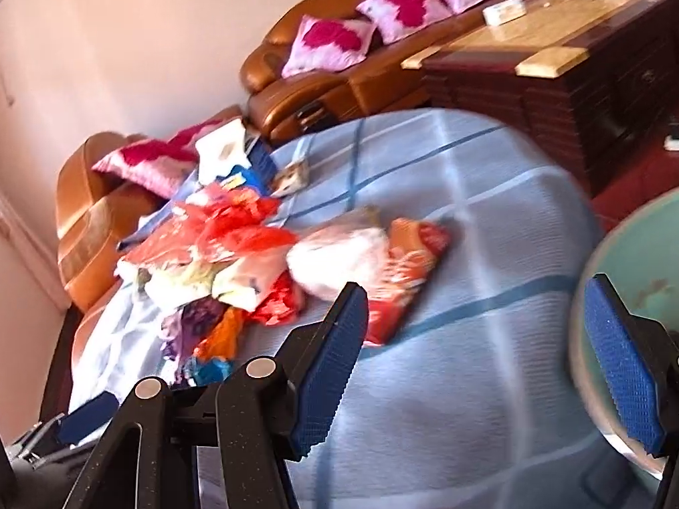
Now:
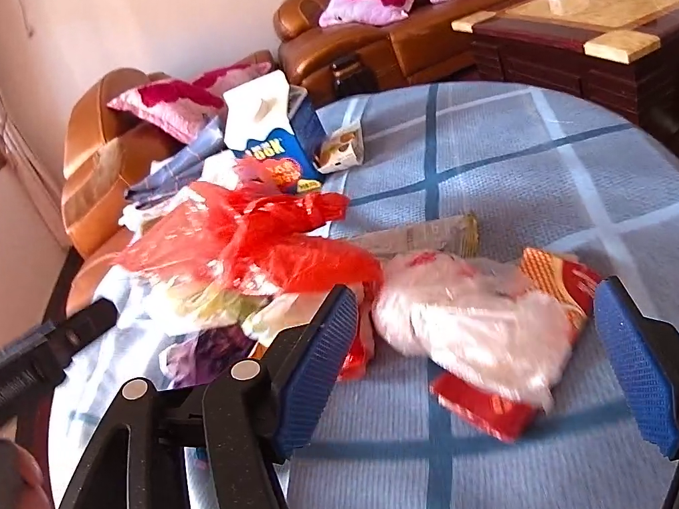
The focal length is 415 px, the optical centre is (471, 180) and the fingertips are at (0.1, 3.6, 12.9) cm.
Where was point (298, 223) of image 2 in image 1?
[246, 218]
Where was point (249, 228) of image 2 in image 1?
[214, 224]
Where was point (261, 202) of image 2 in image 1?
[223, 209]
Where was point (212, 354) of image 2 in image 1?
[193, 319]
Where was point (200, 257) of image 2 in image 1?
[182, 245]
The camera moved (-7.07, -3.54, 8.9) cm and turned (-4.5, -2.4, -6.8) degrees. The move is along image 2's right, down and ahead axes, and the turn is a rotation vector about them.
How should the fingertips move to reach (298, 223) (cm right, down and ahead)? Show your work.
Same point in image 1: (246, 218)
Lens distortion: large, but it mostly cancels out here
Corrected for the turn = (246, 218) rotated by (4.5, 2.4, 6.8) degrees = (267, 160)
Shift in y = 160 - 223 = -63 px
Pixels from centre = 160 - 180 = -20 px
Depth = (focal length × move down - pixels from centre × move ahead) / shift = (415 × (-3.54) - (-20) × 8.9) / (-63) = (-1469.1 - (-178)) / (-63) = -1291.1 / (-63) = 20.5 cm
Right of the camera ≈ -9.2 cm
Down from the camera ≈ 2.2 cm
From the fingertips = (right, down, depth) - fingertips = (-9.2, 2.2, 20.5) - (0.1, 3.6, 12.9) = (-9.3, -1.4, 7.6) cm
Between the fingers? no
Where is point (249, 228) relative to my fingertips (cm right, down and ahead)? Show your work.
Same point in image 1: (214, 224)
Lens distortion: large, but it mostly cancels out here
Corrected for the turn = (214, 224) rotated by (4.5, 2.4, 6.8) degrees = (237, 162)
Shift in y = 162 - 228 = -66 px
Pixels from centre = 162 - 180 = -18 px
Depth = (focal length × move down - pixels from centre × move ahead) / shift = (415 × (-3.54) - (-18) × 8.9) / (-66) = (-1469.1 - (-160.2)) / (-66) = -1308.9 / (-66) = 19.8 cm
Right of the camera ≈ -11.8 cm
Down from the camera ≈ 2.5 cm
From the fingertips = (right, down, depth) - fingertips = (-11.8, 2.5, 19.8) - (0.1, 3.6, 12.9) = (-11.9, -1.1, 6.9) cm
Between the fingers? no
